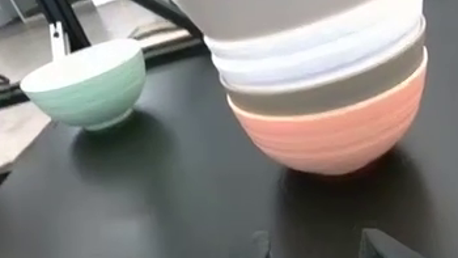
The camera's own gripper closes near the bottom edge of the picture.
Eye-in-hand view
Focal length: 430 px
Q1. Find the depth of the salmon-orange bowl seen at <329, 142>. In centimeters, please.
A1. It's 27.3 centimetres away.

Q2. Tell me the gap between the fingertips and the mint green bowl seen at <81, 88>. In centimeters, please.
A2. I estimate 43.8 centimetres.

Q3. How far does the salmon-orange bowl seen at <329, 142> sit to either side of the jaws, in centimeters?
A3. My estimate is 2.5 centimetres to the right.

